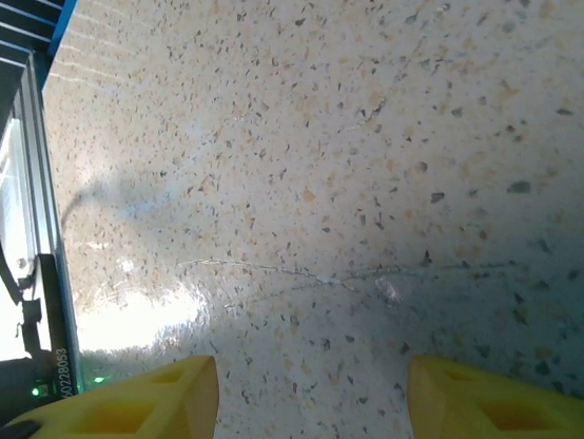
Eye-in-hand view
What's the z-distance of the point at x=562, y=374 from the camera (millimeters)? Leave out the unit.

78

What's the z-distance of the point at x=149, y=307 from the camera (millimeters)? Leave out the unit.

199

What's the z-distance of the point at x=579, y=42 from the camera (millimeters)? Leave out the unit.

80

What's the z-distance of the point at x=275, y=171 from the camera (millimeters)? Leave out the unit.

142

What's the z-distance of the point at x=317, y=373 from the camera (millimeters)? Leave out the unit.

122

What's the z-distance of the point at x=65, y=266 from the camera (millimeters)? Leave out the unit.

289

